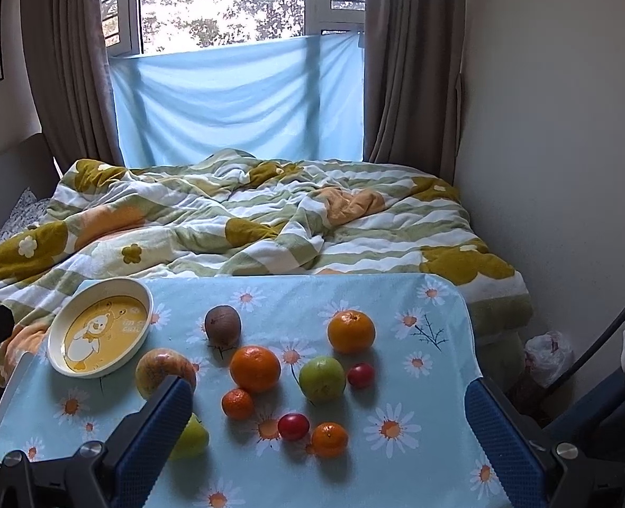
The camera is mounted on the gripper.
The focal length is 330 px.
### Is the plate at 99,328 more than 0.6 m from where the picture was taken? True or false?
false

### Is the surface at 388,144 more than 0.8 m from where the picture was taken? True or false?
true

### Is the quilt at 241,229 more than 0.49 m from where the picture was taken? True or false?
true

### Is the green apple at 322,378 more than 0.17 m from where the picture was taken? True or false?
true

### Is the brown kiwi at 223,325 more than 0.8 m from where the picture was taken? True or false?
false

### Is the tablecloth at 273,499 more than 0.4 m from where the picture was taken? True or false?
false

